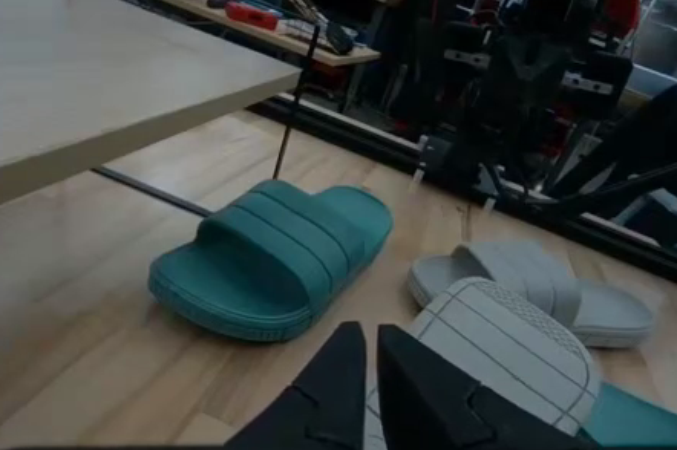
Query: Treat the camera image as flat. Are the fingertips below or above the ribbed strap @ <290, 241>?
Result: The fingertips appear below the ribbed strap @ <290, 241> in the camera image.
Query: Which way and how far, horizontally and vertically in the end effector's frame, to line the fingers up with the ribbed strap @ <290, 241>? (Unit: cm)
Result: You'd move 3.5 centimetres left and 4.6 centimetres down.
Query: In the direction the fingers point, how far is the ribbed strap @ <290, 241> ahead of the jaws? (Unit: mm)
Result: The ribbed strap @ <290, 241>: 230 millimetres.
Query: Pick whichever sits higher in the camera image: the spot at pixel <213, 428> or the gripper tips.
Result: In the camera image, the gripper tips appear higher than the spot at pixel <213, 428>.
